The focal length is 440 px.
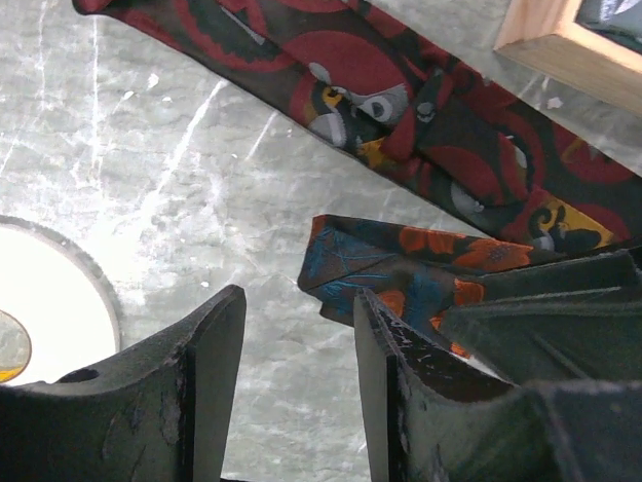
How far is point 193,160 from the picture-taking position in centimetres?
21.6

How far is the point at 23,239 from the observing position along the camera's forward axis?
0.209m

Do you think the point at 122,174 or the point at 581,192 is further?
the point at 581,192

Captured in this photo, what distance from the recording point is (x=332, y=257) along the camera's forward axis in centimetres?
20.3

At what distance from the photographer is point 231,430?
0.834 feet

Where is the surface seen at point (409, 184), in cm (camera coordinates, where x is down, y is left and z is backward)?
(-2.9, -4.5, -22.9)

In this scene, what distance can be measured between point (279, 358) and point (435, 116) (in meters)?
0.151

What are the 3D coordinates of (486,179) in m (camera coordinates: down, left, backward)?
(-0.032, -0.085, -0.229)

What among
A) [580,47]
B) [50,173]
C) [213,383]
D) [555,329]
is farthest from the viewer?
[50,173]

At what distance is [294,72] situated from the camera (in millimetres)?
205

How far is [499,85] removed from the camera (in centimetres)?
22.3

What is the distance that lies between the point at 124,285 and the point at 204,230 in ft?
0.164

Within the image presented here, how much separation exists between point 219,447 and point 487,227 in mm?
183

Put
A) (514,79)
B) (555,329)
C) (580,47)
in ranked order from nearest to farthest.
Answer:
(555,329) < (580,47) < (514,79)

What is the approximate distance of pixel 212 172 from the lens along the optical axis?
0.219 meters

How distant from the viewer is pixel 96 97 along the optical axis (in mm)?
203

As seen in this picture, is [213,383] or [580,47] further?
[580,47]

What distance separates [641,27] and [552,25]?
0.108 ft

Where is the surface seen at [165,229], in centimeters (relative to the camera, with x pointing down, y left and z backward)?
(-0.6, 7.8, -22.2)

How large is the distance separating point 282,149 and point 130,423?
0.176 metres

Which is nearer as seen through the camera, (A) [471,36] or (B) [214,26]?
(B) [214,26]

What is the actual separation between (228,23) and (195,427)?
17.3 cm

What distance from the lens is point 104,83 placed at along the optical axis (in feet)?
0.663
